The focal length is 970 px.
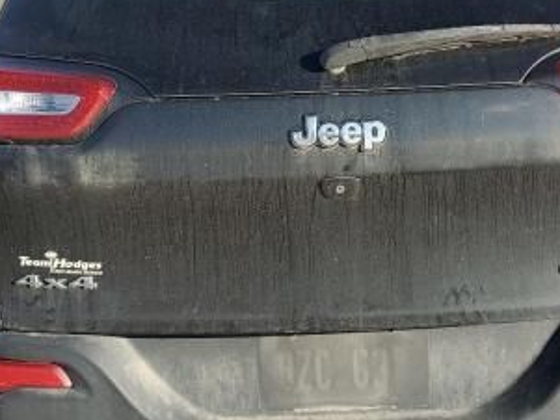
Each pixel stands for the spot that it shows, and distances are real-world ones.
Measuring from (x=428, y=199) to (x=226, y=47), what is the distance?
579mm

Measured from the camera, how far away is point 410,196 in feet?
7.02

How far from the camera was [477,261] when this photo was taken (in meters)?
2.18

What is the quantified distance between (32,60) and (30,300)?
56 centimetres

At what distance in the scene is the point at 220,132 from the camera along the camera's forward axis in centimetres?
214

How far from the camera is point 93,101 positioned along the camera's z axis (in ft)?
7.20

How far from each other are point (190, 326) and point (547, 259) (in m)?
0.83

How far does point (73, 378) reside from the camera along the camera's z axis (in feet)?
7.40

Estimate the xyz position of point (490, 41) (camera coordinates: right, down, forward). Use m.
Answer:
(0.47, -0.38, 2.17)

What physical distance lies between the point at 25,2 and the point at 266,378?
3.56 feet

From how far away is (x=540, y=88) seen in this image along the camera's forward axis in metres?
2.13

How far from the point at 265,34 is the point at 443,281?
70cm

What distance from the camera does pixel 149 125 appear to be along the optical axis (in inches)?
85.3

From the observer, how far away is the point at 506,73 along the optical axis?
2147mm

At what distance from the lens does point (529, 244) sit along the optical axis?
2.17 m

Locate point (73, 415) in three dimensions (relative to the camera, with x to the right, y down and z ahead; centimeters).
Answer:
(-48, 47, 227)

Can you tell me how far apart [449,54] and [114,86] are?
759mm

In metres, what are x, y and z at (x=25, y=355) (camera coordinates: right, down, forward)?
(-0.59, 0.34, 2.27)
